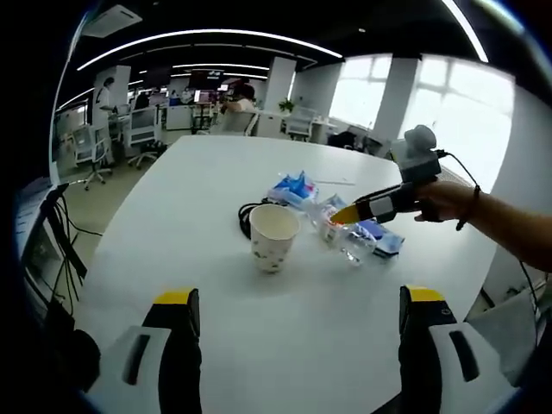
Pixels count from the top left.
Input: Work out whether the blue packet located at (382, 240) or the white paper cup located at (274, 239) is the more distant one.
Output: blue packet
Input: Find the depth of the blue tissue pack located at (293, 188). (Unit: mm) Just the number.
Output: 442
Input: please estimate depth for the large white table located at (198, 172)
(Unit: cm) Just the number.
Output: 48.2
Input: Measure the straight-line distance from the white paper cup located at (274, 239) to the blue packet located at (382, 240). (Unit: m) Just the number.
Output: 0.280
